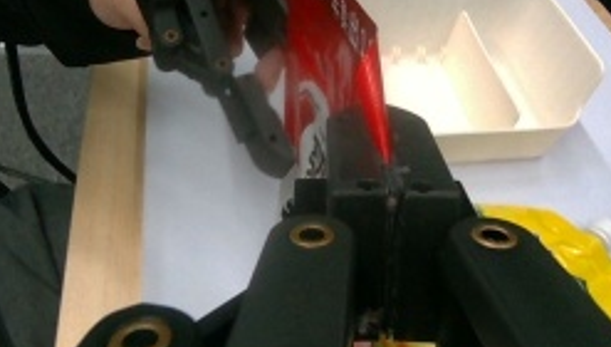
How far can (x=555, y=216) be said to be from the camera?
0.40m

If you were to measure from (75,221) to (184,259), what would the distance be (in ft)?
0.30

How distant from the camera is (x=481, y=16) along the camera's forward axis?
18.78 inches

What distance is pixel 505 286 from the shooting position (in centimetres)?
6.3

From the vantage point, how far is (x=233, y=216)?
1.268 ft

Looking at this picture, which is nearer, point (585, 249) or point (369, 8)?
point (585, 249)

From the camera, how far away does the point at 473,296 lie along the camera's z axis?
0.07m

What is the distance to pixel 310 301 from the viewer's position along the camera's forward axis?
0.06 metres

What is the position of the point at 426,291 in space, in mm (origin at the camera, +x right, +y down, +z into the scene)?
(18, 17, 82)

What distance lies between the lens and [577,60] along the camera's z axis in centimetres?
41.7

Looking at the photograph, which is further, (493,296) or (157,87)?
(157,87)

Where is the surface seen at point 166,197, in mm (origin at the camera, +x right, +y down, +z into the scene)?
(-99, 16, 391)

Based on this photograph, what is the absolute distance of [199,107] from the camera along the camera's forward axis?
17.53 inches

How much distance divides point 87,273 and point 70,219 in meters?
0.07

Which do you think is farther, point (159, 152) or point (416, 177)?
point (159, 152)

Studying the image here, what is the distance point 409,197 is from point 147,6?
17.4 centimetres

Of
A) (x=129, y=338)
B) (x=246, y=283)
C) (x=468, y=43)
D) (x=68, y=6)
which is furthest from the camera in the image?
(x=468, y=43)

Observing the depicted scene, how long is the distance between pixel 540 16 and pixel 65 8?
378 millimetres

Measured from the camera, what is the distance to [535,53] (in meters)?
0.46

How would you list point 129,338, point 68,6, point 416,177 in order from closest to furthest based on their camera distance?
point 129,338, point 416,177, point 68,6

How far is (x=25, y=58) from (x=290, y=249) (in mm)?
1473

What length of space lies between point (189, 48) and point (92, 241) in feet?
0.72

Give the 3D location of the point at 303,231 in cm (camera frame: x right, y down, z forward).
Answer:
(0.0, 0.8, 7.5)
